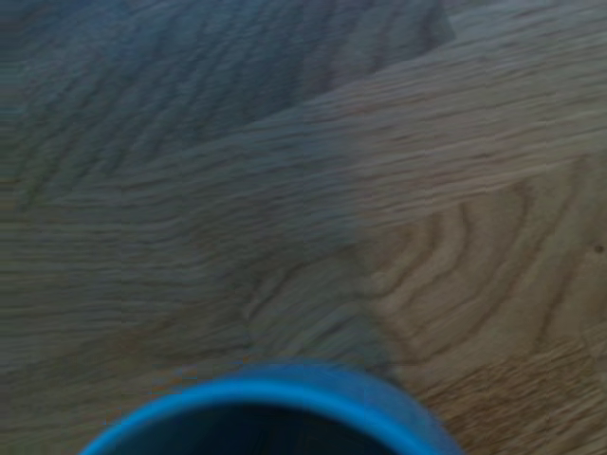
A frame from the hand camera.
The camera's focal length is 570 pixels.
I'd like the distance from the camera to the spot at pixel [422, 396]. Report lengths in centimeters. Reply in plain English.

Along the camera's viewing axis, the spot at pixel [422, 396] is 18.7 centimeters out.

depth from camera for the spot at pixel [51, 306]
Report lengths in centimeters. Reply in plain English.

From the lens, the spot at pixel [51, 306] is about 19.8 centimeters away.

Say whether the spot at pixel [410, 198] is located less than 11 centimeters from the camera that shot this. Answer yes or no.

No.

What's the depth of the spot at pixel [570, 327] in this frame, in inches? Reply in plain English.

The spot at pixel [570, 327] appears at a camera distance of 7.3 inches.

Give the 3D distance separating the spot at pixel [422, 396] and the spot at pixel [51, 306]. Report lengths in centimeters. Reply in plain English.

The actual distance between the spot at pixel [422, 396] and the spot at pixel [51, 306] is close to 13.0 centimeters.

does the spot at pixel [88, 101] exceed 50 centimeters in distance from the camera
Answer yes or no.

No.

